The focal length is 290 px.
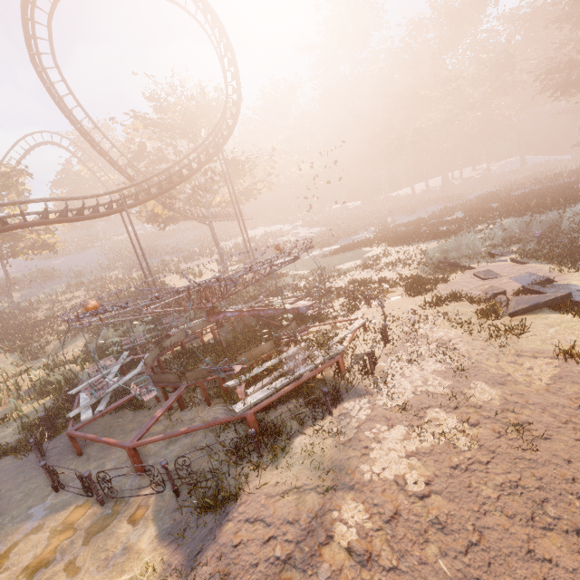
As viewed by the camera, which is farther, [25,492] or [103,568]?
[25,492]

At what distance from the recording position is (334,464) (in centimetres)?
593

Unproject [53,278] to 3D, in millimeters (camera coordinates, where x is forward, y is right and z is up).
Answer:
(42906, -34928, 1676)

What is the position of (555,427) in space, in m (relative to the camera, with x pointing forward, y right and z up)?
(5.60, 5.13, -2.65)

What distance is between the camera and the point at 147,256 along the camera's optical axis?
51000 millimetres

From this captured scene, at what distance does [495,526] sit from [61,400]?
15892 millimetres

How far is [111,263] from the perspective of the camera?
44.4m

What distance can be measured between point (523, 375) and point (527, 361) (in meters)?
0.81

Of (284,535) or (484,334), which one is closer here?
(284,535)

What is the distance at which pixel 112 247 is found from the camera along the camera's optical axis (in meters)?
57.0

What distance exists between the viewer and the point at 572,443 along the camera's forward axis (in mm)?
5199

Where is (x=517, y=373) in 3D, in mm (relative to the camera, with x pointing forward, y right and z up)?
(7242, 5692, -2093)

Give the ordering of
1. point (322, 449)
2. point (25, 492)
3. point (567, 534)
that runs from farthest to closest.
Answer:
point (25, 492), point (322, 449), point (567, 534)

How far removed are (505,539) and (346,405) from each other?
150 inches

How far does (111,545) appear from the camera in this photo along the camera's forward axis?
577 centimetres

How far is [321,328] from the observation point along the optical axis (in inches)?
484

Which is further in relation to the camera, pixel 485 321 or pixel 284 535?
pixel 485 321

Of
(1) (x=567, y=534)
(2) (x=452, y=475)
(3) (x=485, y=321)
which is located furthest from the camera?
(3) (x=485, y=321)

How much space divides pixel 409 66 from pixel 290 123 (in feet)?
79.5

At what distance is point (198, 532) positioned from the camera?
17.5 ft

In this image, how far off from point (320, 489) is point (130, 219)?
18964 mm

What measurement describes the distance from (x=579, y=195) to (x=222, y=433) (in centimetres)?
3101

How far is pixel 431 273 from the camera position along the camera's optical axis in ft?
57.8
